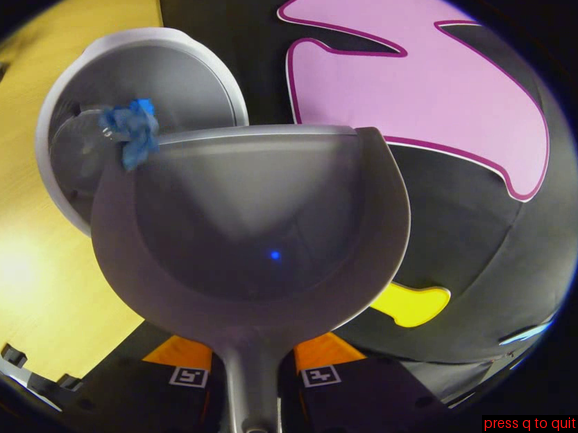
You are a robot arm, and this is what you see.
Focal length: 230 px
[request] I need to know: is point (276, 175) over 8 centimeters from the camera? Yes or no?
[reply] yes
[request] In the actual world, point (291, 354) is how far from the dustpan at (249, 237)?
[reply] 9.3 centimeters
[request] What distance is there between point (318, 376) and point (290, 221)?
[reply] 11.3 centimeters
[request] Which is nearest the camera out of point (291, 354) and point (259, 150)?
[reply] point (291, 354)
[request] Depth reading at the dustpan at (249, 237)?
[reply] 15.4 centimeters
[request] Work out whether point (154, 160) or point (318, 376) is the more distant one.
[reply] point (154, 160)
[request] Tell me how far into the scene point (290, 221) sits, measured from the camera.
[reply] 15.8 centimeters
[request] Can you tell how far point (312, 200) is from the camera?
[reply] 16.0 centimeters
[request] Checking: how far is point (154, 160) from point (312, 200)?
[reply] 11.8 centimeters
